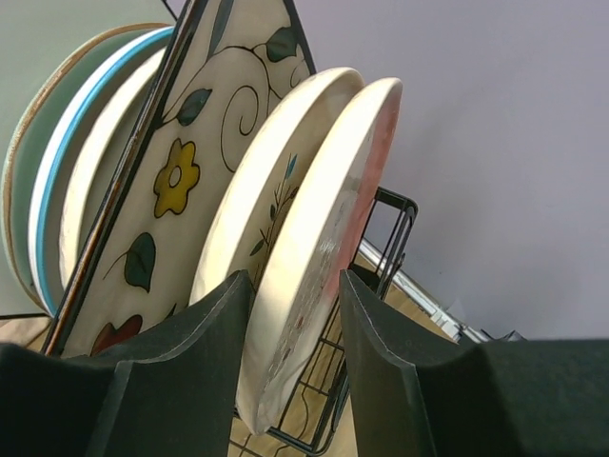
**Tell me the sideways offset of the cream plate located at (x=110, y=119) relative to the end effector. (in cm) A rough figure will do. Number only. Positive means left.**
+7

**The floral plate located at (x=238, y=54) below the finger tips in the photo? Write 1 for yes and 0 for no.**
0

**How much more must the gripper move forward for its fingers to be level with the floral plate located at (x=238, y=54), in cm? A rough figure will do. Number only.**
9

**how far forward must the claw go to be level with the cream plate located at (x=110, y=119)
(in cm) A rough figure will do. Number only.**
5

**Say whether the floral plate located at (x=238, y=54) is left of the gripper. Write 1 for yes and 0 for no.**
1

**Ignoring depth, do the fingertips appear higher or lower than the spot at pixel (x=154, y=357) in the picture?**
higher

